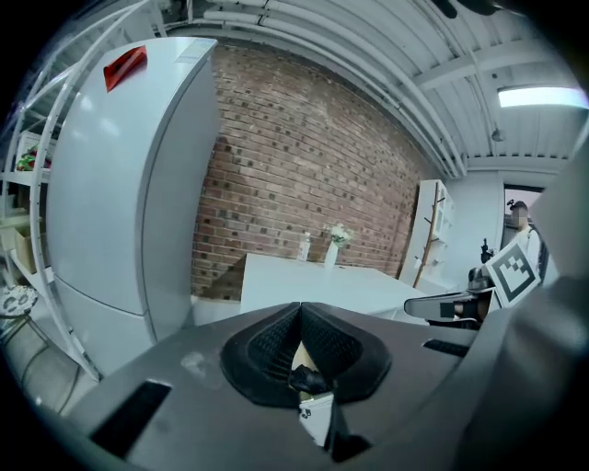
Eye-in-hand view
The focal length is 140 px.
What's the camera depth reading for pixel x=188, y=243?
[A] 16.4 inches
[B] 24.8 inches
B

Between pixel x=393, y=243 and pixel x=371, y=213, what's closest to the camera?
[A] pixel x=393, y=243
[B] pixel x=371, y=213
B

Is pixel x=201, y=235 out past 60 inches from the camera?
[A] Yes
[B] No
B

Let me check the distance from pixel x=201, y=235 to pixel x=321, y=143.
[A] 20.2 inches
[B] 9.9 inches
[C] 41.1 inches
C

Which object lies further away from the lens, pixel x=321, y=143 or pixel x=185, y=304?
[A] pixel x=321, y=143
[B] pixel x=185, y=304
A

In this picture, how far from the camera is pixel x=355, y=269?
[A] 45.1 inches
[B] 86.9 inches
A

